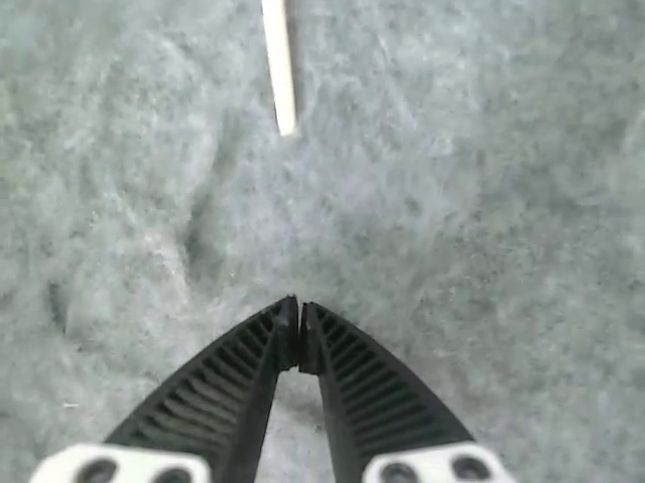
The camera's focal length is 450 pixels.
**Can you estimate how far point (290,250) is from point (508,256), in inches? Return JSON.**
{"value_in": 2}

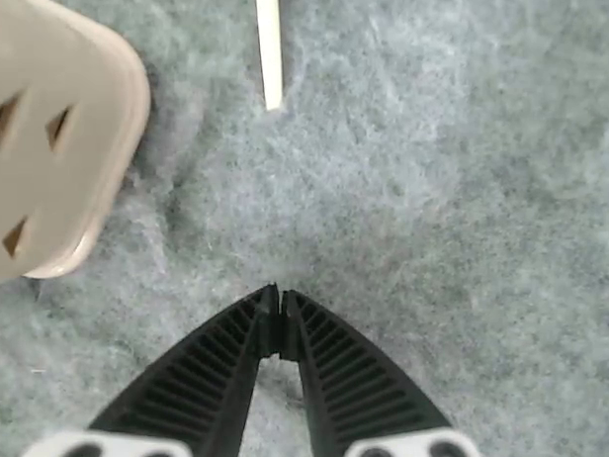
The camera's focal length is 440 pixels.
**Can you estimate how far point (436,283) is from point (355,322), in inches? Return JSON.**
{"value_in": 1}

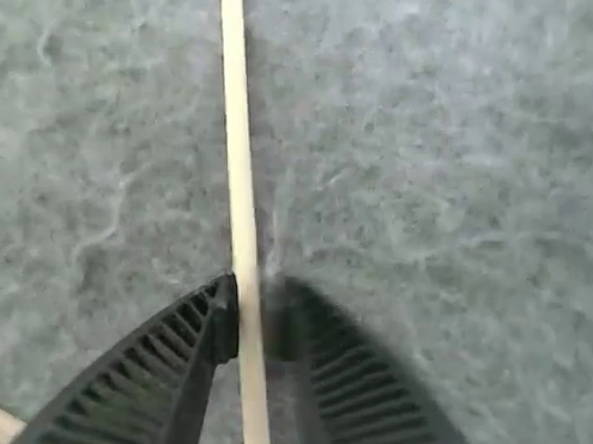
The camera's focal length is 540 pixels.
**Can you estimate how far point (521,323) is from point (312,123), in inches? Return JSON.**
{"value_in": 3}

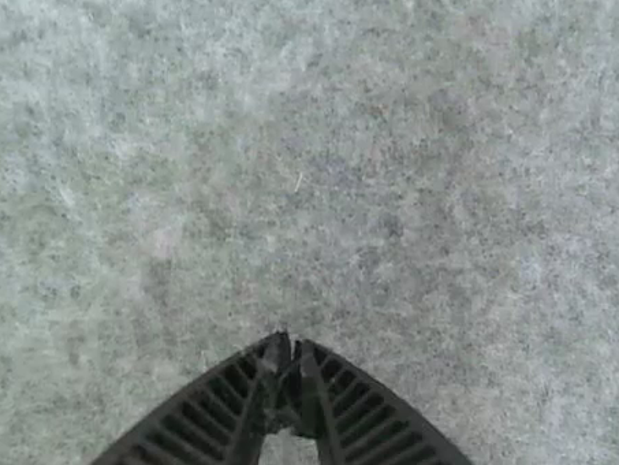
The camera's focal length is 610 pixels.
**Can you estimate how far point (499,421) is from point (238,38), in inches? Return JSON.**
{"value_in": 5}

